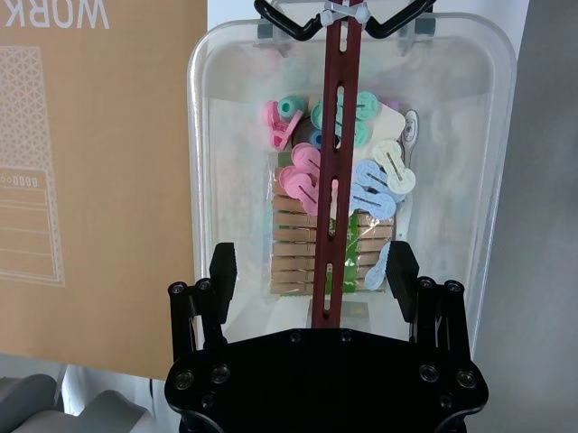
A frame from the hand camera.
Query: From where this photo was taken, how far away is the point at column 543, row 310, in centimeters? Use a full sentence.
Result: Relative to the camera, the point at column 543, row 310 sits at a depth of 100.7 cm.
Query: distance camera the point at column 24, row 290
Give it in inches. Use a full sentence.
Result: Along the camera's viewing axis, the point at column 24, row 290 is 20.4 in out.
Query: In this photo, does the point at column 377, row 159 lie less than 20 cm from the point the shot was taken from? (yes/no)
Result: no
